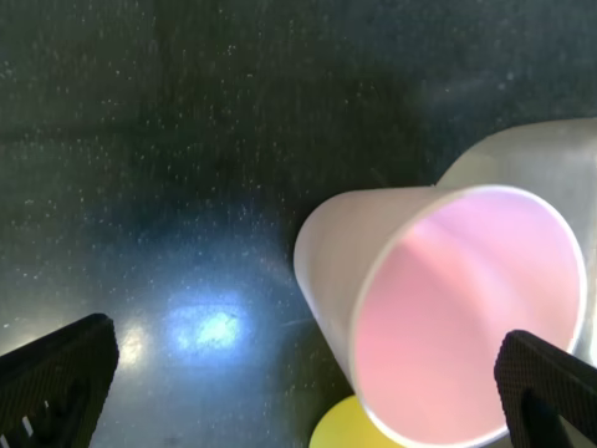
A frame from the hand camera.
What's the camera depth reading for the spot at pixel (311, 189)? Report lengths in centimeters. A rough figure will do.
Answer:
18cm
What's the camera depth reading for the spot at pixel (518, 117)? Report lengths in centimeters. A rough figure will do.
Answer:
21cm
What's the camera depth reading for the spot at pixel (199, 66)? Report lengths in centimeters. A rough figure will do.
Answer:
15cm
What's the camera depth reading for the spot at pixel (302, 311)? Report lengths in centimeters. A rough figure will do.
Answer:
18cm
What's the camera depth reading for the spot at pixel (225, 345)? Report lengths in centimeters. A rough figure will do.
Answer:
17cm
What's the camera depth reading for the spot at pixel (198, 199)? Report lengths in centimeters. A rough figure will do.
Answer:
16cm
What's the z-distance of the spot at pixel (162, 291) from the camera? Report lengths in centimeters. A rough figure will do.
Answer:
16cm
